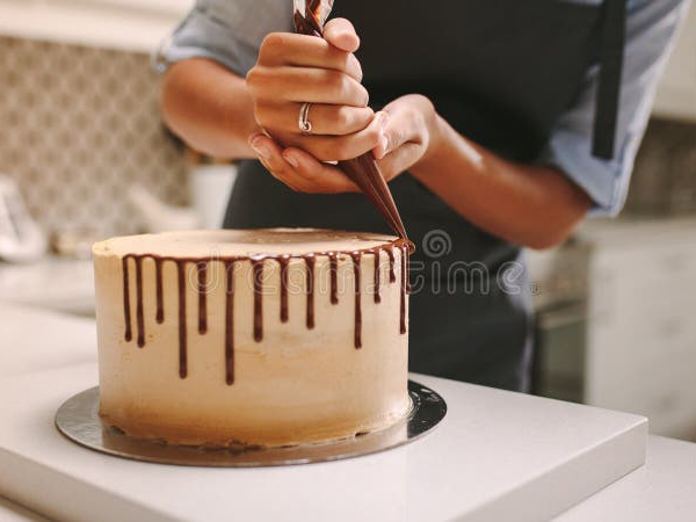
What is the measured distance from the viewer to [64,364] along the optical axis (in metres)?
1.04

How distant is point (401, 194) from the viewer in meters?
1.22

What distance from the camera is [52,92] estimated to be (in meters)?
2.48

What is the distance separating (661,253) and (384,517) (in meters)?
3.04

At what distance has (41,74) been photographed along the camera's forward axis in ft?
8.05

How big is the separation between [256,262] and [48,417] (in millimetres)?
270

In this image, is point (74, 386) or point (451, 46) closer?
point (74, 386)

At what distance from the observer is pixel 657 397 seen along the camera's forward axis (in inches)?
132

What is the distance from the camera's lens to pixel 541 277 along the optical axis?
2.87m

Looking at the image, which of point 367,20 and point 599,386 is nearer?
point 367,20

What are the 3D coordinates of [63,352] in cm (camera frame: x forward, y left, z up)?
(111, 40, -13)

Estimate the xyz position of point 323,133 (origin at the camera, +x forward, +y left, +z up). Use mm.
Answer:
(759, 24, 121)

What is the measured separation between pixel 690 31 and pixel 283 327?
12.2 feet

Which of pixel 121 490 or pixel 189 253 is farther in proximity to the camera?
pixel 189 253

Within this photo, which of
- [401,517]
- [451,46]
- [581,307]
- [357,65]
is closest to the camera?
[401,517]

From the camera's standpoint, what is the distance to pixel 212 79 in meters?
1.16

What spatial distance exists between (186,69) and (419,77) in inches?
14.1

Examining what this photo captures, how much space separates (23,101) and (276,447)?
205 cm

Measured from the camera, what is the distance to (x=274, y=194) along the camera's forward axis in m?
1.25

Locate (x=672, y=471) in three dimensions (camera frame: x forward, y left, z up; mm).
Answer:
(716, -294, -191)

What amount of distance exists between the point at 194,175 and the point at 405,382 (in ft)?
6.60

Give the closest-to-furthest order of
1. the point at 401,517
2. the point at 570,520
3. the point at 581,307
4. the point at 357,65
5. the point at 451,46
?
the point at 401,517, the point at 570,520, the point at 357,65, the point at 451,46, the point at 581,307

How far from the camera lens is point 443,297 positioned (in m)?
1.20
